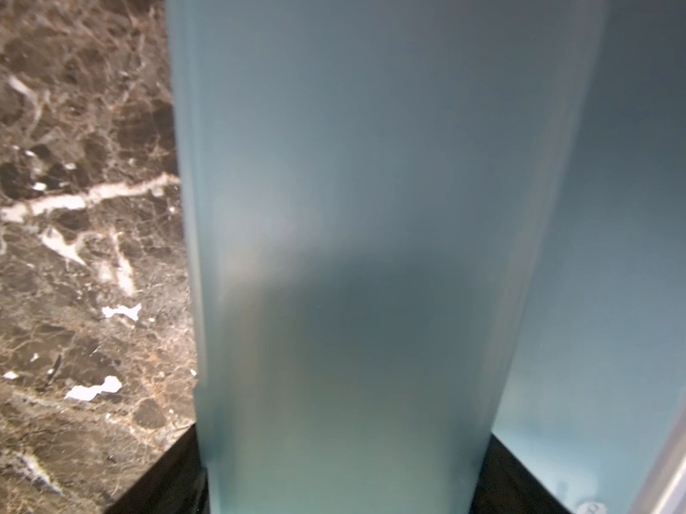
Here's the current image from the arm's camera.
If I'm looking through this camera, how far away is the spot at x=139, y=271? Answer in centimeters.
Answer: It's about 11.9 cm away.
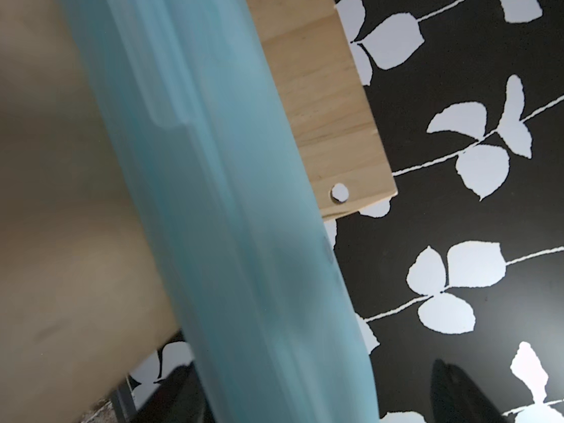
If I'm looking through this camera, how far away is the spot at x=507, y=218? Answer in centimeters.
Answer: It's about 49.4 cm away.
